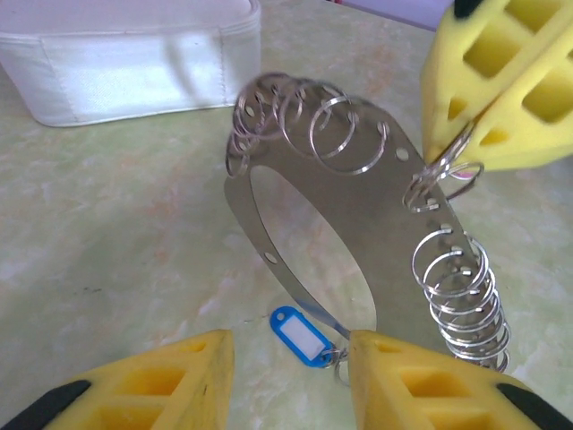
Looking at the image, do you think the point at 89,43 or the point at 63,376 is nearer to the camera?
the point at 63,376

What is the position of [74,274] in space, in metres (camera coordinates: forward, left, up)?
(0.257, 0.156, -0.044)

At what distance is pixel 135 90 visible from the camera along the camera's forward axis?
0.35 metres

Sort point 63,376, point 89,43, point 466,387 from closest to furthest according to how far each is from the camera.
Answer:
point 466,387 < point 63,376 < point 89,43

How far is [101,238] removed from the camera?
0.28 metres

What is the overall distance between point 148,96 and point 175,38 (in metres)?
0.07

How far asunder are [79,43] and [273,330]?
11.66 inches

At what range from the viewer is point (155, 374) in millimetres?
72

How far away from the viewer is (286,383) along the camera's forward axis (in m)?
0.22

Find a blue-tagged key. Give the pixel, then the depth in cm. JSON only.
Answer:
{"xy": [299, 337], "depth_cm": 23.8}

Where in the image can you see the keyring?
(246, 219)

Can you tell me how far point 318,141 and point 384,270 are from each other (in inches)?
2.22

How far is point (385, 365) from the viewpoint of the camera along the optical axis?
7.1 centimetres

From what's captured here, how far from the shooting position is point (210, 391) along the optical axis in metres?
0.07

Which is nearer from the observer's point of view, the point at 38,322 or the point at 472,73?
the point at 472,73

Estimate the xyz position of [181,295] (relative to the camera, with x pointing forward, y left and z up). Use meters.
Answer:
(0.252, 0.076, -0.058)

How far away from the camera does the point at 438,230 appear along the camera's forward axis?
111 millimetres

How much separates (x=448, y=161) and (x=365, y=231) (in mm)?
41

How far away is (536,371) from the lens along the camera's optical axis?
0.764 ft
